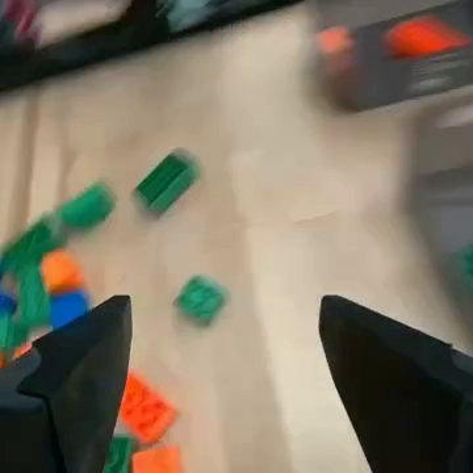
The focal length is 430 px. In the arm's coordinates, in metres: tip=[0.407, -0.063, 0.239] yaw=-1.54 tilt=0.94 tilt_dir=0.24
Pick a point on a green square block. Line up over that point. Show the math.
Green square block: at (202, 297)
Spot straight below the gripper: (296, 430)
Error right in the image ≈ -0.063 m
Error up in the image ≈ 0.102 m
Image right, in the arm's axes = (cos(yaw), sin(yaw)) = (cos(-1.54), sin(-1.54)) = (0.031, -1.000)
Image up, in the arm's axes = (-sin(yaw), cos(yaw)) = (1.000, 0.031)
Move = error right * image right + error up * image up = -0.063 * (0.031, -1.000) + 0.102 * (1.000, 0.031) = (0.100, 0.066) m
Target = tip + move = (0.407, -0.063) + (0.100, 0.066) = (0.507, 0.003) m
Length of the move = sqrt(0.100^2 + 0.066^2) = 0.120 m
Lined up to begin with (within 0.02 m)? 0.120 >= 0.02, so no
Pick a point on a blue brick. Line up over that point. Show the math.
Blue brick: at (71, 304)
Spot straight below the gripper: (296, 430)
Error right in the image ≈ -0.186 m
Error up in the image ≈ 0.110 m
Image right, in the arm's axes = (cos(yaw), sin(yaw)) = (cos(-1.54), sin(-1.54)) = (0.031, -1.000)
Image up, in the arm's axes = (-sin(yaw), cos(yaw)) = (1.000, 0.031)
Move = error right * image right + error up * image up = -0.186 * (0.031, -1.000) + 0.110 * (1.000, 0.031) = (0.104, 0.189) m
Target = tip + move = (0.407, -0.063) + (0.104, 0.189) = (0.511, 0.126) m
Length of the move = sqrt(0.104^2 + 0.189^2) = 0.216 m
Lined up to begin with (within 0.02 m)? 0.216 >= 0.02, so no
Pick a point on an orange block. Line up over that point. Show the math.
Orange block: at (146, 413)
Spot straight below the gripper: (296, 430)
Error right in the image ≈ -0.109 m
Error up in the image ≈ 0.013 m
Image right, in the arm's axes = (cos(yaw), sin(yaw)) = (cos(-1.54), sin(-1.54)) = (0.031, -1.000)
Image up, in the arm's axes = (-sin(yaw), cos(yaw)) = (1.000, 0.031)
Move = error right * image right + error up * image up = -0.109 * (0.031, -1.000) + 0.013 * (1.000, 0.031) = (0.010, 0.109) m
Target = tip + move = (0.407, -0.063) + (0.010, 0.109) = (0.417, 0.046) m
Length of the move = sqrt(0.010^2 + 0.109^2) = 0.109 m
Lined up to begin with (within 0.02 m)? 0.109 >= 0.02, so no
